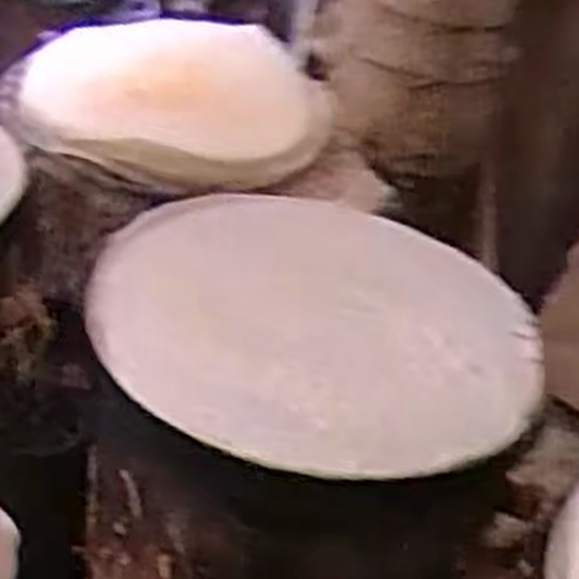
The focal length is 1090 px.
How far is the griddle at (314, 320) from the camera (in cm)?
91.4
